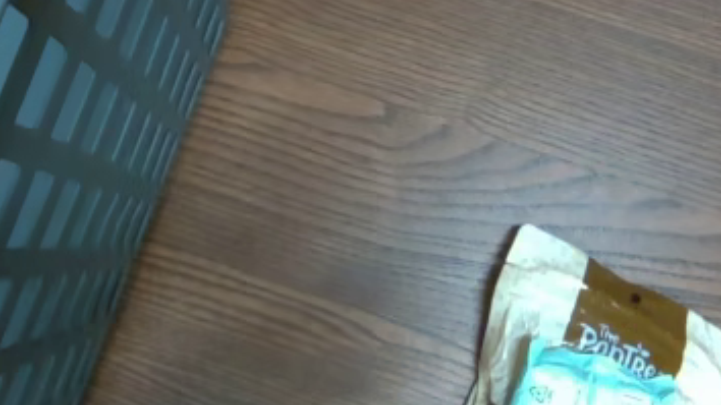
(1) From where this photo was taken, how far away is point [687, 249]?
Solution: Approx. 39.1 cm.
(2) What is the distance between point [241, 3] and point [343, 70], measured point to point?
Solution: Approx. 7.5 cm.
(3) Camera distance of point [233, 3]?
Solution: Approx. 41.2 cm.
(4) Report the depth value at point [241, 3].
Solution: Approx. 41.2 cm.
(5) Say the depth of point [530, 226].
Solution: Approx. 38.4 cm.
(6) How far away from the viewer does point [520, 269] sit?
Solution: Approx. 37.1 cm.
